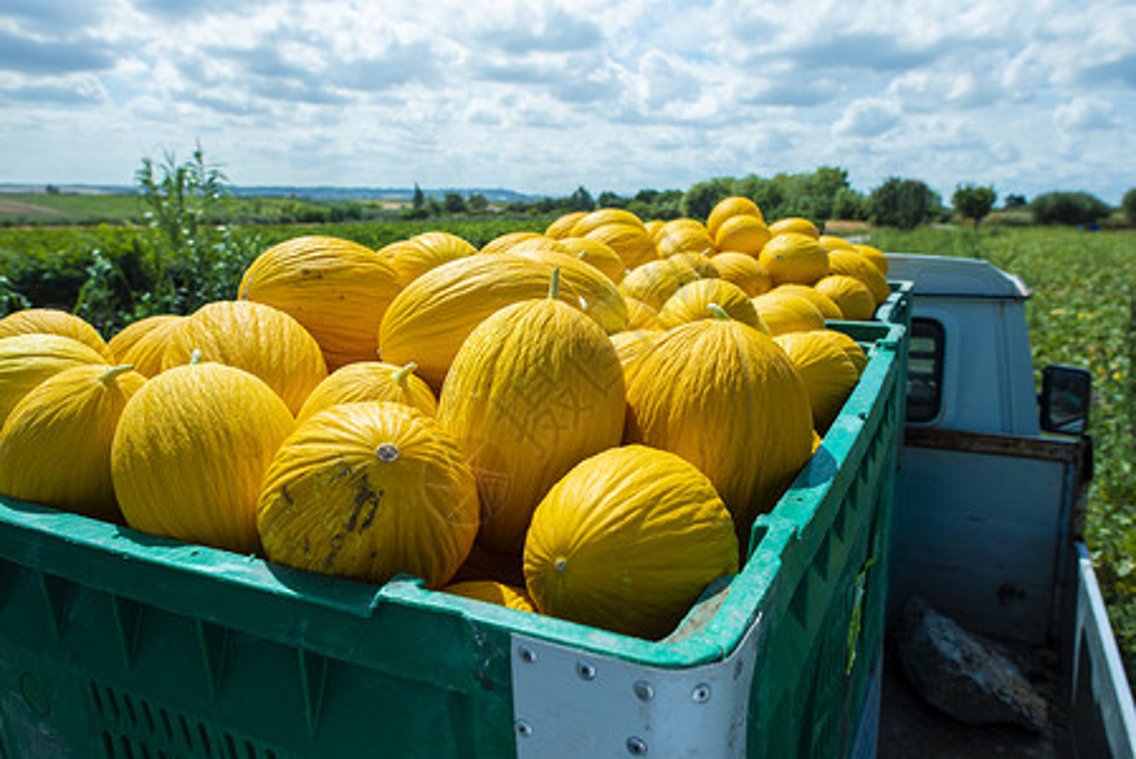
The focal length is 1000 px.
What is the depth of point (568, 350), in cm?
91.0
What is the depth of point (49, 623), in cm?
90.5
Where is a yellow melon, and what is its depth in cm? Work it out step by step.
Pixel: (530, 408)
Edge pixels: (489, 545), (560, 302)
Apparent span = sqrt((560 - 489)^2 + (545 - 302)^2) = 253 px
Actual span ≈ 23.0 cm
Distance from the camera = focal length * actual span / apparent span = 1000 * 23.0 / 253 = 90.9 cm
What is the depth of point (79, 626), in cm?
90.3
